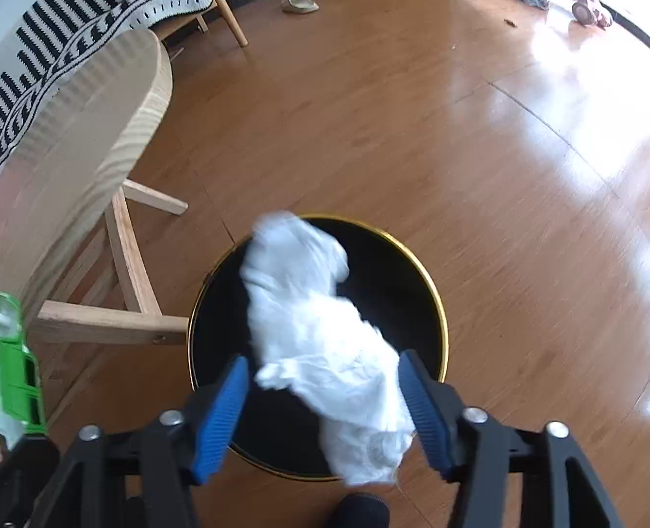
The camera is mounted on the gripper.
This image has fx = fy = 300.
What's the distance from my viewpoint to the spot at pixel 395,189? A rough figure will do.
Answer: 23 inches.
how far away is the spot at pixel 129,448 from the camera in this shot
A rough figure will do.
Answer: 2 inches.
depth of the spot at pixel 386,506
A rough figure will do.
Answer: 14 inches.
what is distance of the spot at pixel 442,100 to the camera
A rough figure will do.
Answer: 25 inches.
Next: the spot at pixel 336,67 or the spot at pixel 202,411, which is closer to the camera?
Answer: The spot at pixel 202,411.
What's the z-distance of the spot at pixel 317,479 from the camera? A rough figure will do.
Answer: 8 inches.
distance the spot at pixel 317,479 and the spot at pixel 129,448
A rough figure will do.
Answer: 8 inches.
